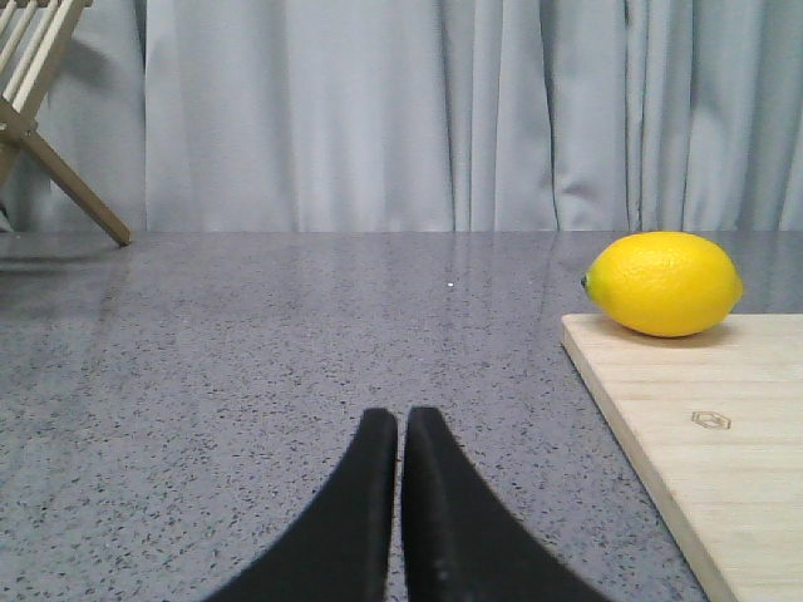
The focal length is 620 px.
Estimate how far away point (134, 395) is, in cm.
36.1
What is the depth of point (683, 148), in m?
0.718
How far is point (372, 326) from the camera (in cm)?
45.8
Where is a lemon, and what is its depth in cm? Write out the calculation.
Position in the image: (661, 282)
Opposite edges: (621, 238), (709, 327)
Apparent size = √((709 − 621)² + (327 − 238)²) = 125 px
Physical size ≈ 7.2 cm
Depth = focal length × physical size / apparent size = 620 × 7.2 / 125 = 35.7 cm
